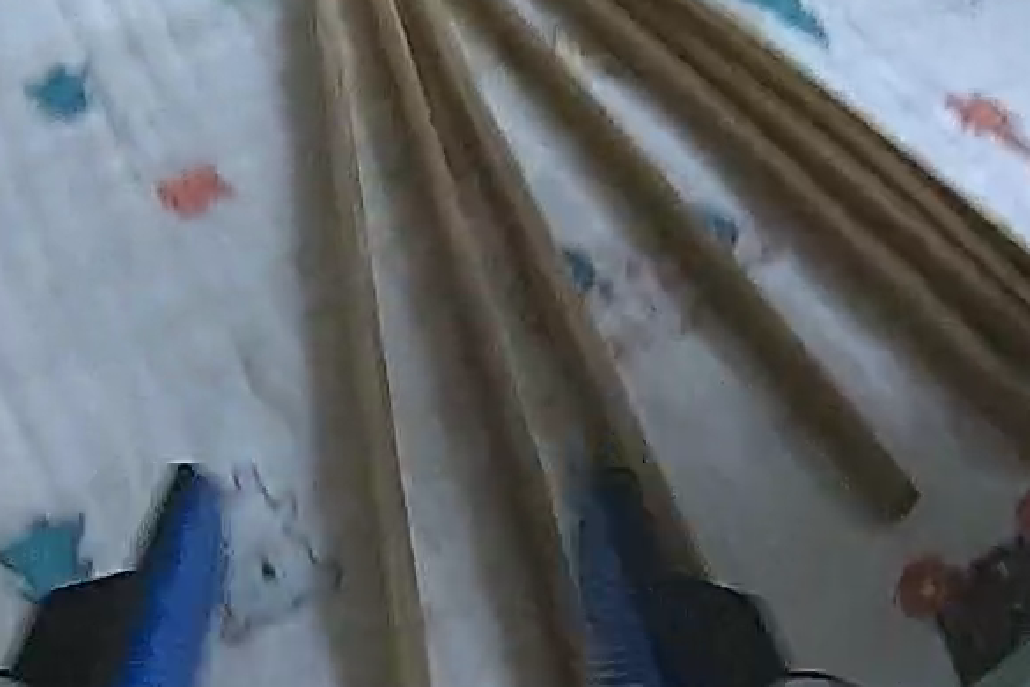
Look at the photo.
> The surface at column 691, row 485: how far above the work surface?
0.0 centimetres
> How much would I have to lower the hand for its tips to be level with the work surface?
3.3 centimetres
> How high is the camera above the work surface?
15.4 centimetres
